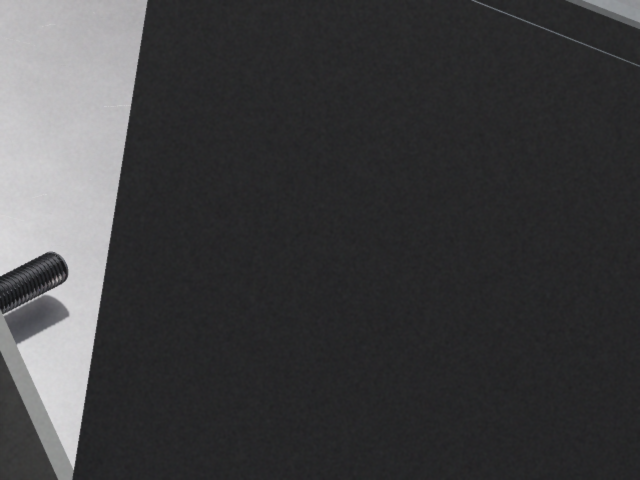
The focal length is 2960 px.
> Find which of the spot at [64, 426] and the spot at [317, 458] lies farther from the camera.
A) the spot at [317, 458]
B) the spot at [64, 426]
B
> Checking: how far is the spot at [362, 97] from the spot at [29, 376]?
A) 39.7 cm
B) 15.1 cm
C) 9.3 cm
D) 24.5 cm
A
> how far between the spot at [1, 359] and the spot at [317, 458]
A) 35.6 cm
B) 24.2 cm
A
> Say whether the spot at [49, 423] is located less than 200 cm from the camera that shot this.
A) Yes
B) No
A
